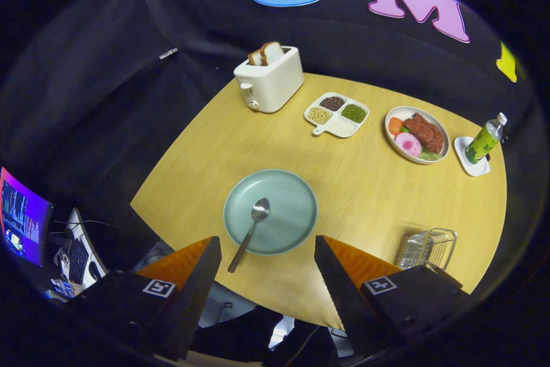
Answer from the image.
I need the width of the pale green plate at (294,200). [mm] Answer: About 207 mm across.
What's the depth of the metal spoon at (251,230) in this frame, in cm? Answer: 38.2 cm or so.
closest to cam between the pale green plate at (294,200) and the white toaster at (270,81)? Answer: The pale green plate, by the look of it.
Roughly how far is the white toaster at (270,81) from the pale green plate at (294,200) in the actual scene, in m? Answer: roughly 0.358 m
